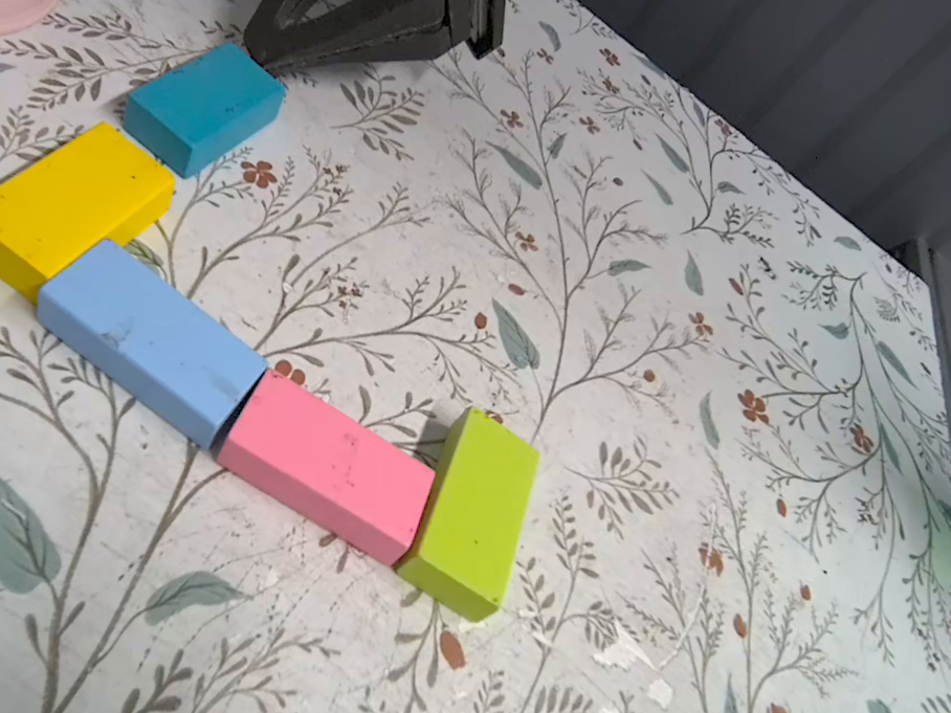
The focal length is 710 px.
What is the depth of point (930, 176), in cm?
52.9
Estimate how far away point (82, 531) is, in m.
0.182
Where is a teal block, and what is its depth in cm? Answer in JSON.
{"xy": [199, 110], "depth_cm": 25.5}
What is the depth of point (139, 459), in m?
0.198
